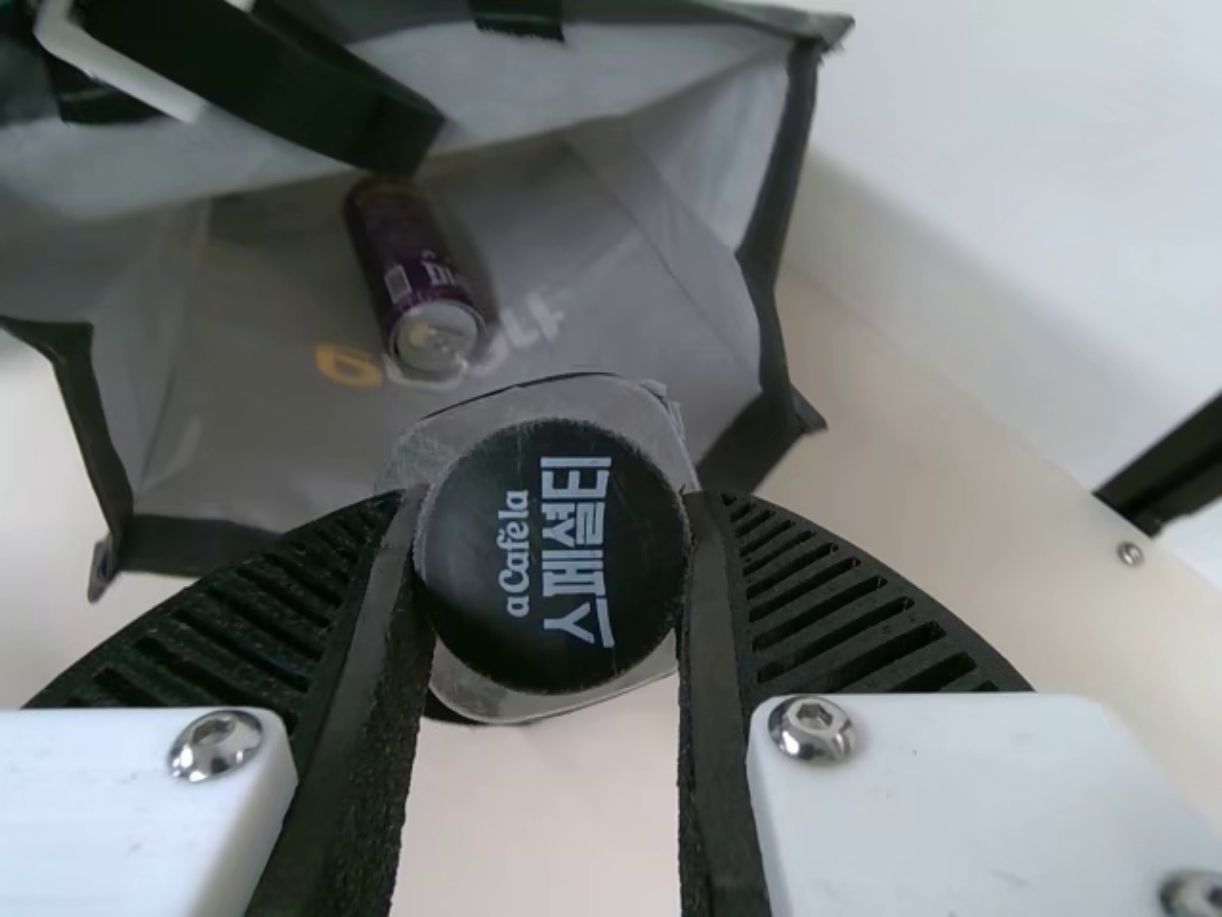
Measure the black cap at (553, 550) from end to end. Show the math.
Real size ≈ 3.6 cm
Edges: (518, 426), (592, 685)
Size in the image = √((592 − 518)² + (685 − 426)²) = 269 px
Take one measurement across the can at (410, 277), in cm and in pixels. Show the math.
Real size ≈ 4.9 cm
Edges: (371, 293), (451, 261)
Size in the image = √((451 − 371)² + (293 − 261)²) = 86 px
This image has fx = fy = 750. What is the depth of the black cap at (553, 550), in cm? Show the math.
Depth = focal length × real size / size in the image = 750 × 3.6 / 269 = 10.0 cm
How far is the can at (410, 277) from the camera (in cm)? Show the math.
Depth = focal length × real size / size in the image = 750 × 4.9 / 86 = 42.7 cm
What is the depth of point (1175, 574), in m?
0.423
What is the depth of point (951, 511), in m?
0.441
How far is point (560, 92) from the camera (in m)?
0.243
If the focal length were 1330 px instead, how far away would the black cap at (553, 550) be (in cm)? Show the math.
Depth = focal length × real size / size in the image = 1330 × 3.6 / 269 = 17.8 cm
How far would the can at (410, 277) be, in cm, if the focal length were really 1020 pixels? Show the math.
Depth = focal length × real size / size in the image = 1020 × 4.9 / 86 = 58.1 cm
